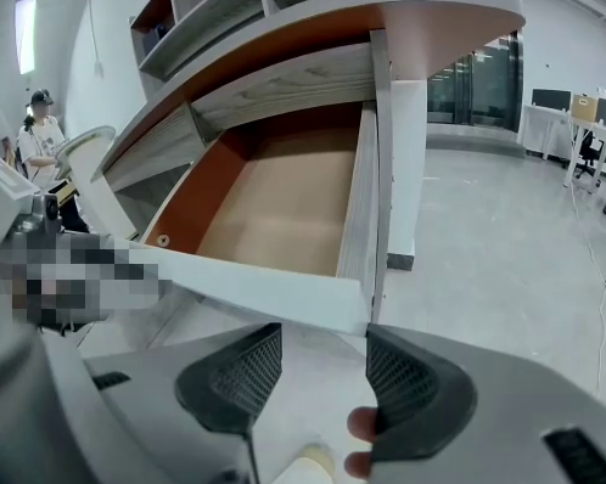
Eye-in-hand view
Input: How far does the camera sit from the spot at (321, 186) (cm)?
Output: 17 cm
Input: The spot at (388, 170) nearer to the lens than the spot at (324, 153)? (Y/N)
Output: Y
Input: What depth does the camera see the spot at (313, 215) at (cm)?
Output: 16 cm
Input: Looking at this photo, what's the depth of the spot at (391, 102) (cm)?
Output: 10 cm
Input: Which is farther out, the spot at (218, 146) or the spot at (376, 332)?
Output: the spot at (218, 146)
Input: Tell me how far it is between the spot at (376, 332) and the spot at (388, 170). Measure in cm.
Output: 12 cm
